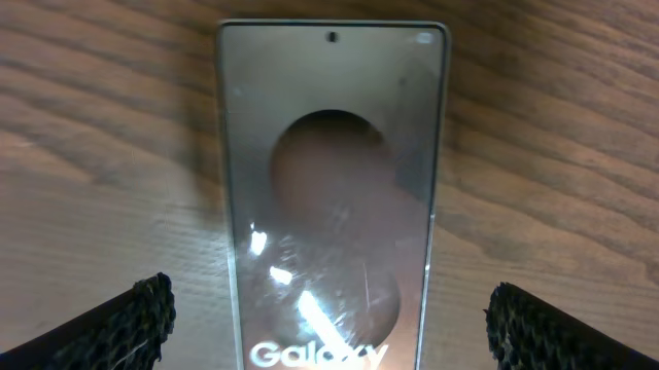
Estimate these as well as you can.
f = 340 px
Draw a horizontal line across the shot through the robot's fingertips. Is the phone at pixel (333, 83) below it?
No.
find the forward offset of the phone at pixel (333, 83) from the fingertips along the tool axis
44 millimetres.
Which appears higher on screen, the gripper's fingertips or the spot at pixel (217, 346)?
The gripper's fingertips are higher in the picture.
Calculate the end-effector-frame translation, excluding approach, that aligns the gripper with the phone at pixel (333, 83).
1 millimetre right, then 54 millimetres up.
